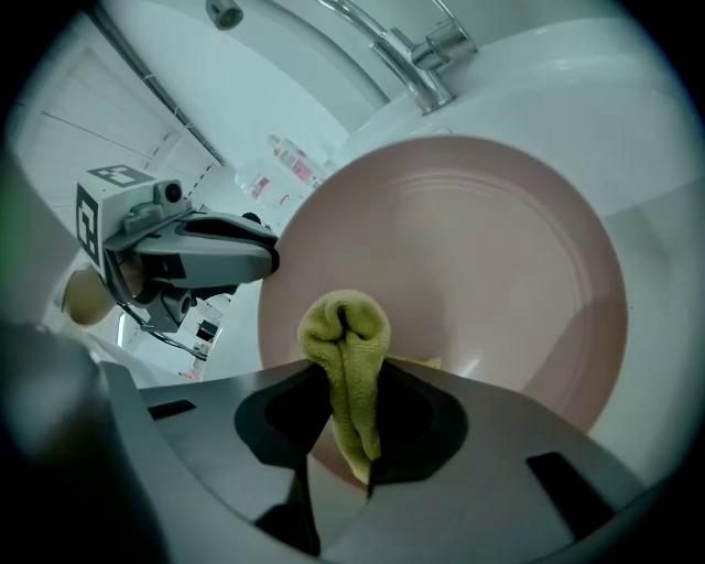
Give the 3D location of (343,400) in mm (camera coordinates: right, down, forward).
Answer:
(-6, 66, 79)

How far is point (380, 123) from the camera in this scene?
0.791ft

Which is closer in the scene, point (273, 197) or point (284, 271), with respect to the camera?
point (284, 271)

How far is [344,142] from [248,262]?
16.32 inches

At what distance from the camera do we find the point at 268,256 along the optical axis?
0.341ft

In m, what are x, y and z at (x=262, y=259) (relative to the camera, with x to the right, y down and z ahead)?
(-0.060, -0.013, 0.101)

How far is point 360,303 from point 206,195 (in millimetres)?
4942

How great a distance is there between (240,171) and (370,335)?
1.627 metres

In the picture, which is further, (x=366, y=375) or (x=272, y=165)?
(x=272, y=165)

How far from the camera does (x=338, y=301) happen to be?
8.1cm

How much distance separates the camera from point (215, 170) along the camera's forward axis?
283.4 cm

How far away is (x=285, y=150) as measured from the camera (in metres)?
0.357

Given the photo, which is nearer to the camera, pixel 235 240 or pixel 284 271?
pixel 235 240

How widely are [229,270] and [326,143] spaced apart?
52.4 centimetres

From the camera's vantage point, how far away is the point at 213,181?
114.09 inches

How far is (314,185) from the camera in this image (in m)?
0.432

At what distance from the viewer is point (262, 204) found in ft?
4.123
